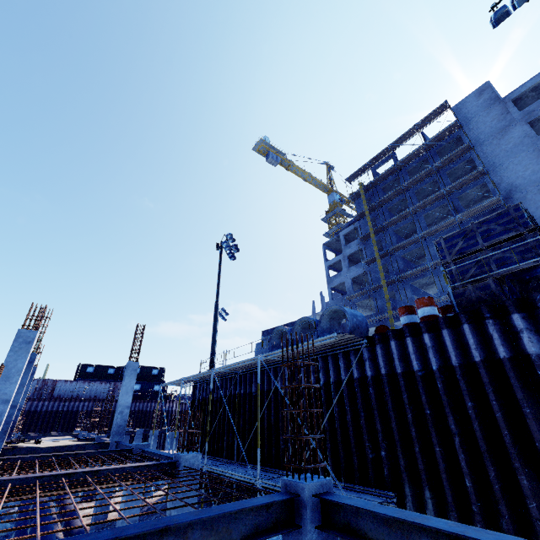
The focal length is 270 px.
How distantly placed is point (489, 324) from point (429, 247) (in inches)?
1167

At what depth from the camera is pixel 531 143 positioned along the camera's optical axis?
1059 inches

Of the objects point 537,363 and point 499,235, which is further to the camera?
point 499,235

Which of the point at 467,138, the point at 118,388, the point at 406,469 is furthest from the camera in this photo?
the point at 118,388

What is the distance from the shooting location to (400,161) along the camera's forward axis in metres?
37.3

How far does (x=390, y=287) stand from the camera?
35.0 m

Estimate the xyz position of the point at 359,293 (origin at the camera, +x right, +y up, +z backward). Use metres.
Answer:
(12.31, -3.18, -37.00)

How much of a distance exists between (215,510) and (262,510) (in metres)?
0.75

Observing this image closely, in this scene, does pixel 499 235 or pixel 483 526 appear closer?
pixel 483 526

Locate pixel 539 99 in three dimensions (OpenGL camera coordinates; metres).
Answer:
(27.38, 17.27, -27.42)

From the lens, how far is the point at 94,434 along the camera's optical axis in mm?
21703

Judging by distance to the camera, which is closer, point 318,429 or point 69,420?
point 318,429

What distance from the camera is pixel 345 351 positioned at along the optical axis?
954 centimetres

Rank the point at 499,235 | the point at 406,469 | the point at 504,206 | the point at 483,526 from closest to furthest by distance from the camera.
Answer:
1. the point at 483,526
2. the point at 406,469
3. the point at 499,235
4. the point at 504,206

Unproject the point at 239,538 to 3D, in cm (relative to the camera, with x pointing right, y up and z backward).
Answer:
(-40, -350, -351)

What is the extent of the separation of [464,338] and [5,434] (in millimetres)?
18759

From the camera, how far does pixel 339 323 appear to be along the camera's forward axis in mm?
12086

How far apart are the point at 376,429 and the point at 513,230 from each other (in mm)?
6672

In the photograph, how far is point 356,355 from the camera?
29.8 ft

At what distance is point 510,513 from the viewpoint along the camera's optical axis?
5.34 meters

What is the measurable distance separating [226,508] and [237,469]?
8.75 metres

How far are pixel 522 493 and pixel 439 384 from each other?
2.25 m

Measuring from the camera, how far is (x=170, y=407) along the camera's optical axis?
39031 millimetres
